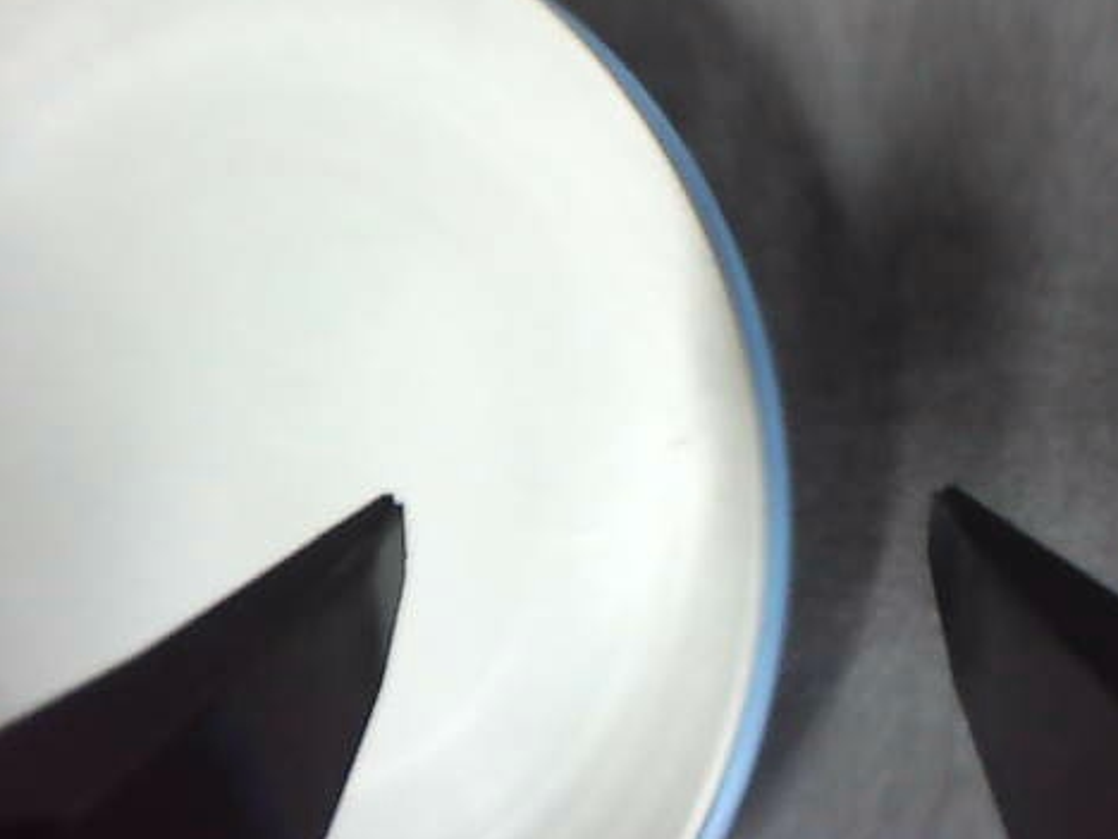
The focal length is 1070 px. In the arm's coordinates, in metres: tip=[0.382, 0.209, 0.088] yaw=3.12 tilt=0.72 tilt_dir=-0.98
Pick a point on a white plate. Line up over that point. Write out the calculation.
White plate: pixel (242, 297)
Going straight down, the gripper lands at: (769, 522)
Gap right in the image: about -0.110 m
Gap up in the image: about 0.040 m
Image right, in the arm's axes = (cos(yaw), sin(yaw)) = (cos(3.12), sin(3.12)) = (-1.000, 0.022)
Image up, in the arm's axes = (-sin(yaw), cos(yaw)) = (-0.022, -1.000)
Move = gap right * image right + gap up * image up = -0.110 * (-1.000, 0.022) + 0.040 * (-0.022, -1.000) = (0.109, -0.042) m
New position = tip + move = (0.382, 0.209) + (0.109, -0.042) = (0.491, 0.167) m
Length of the move = sqrt(0.109^2 + (-0.042)^2) = 0.117 m
Lined up already (within 0.02 m)? 0.117 >= 0.02, so no
